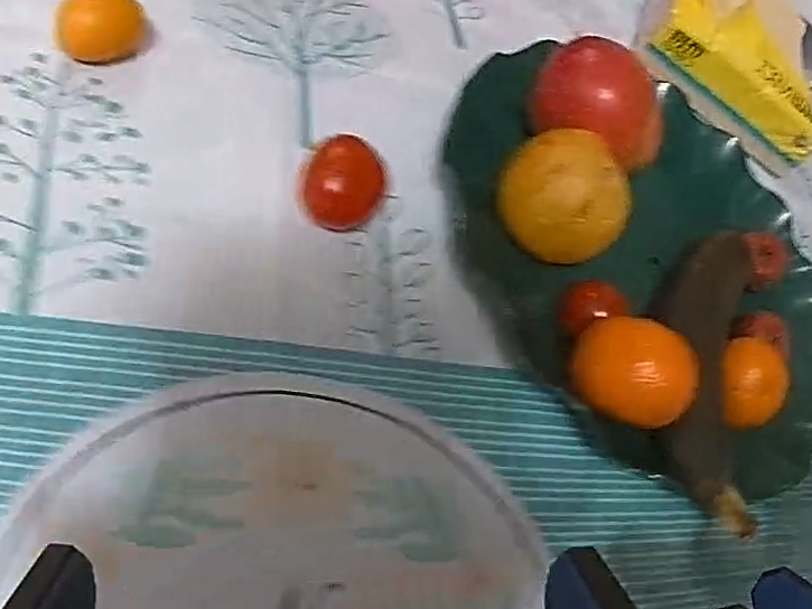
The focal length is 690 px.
Input: Suppose a bug flipped the camera feed horizontally. Would the smaller tomato located at x=344, y=175 then show up to the left or right of the small orange fruit located at x=636, y=372?
Output: right
Input: If this image were mirrored left-to-right, would the small orange fruit located at x=636, y=372 then be to the left or right of the smaller tomato located at x=344, y=175?
Output: left
